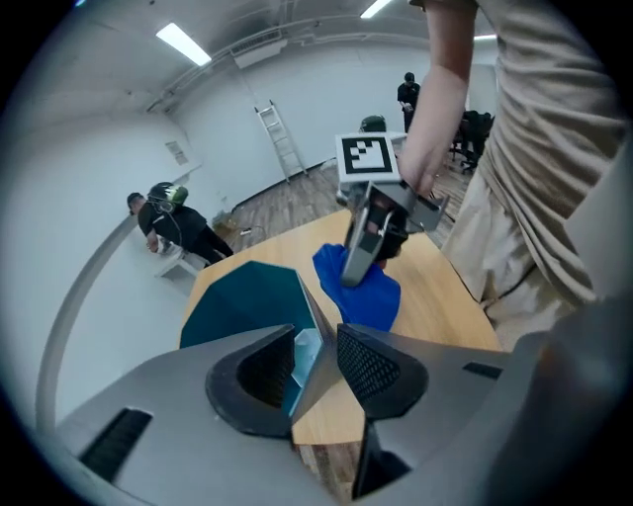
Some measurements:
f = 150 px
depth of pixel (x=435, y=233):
134 centimetres
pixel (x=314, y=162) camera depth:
353 centimetres
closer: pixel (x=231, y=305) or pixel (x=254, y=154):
pixel (x=231, y=305)
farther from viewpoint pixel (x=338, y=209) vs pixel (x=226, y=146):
pixel (x=226, y=146)
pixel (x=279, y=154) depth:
315 centimetres
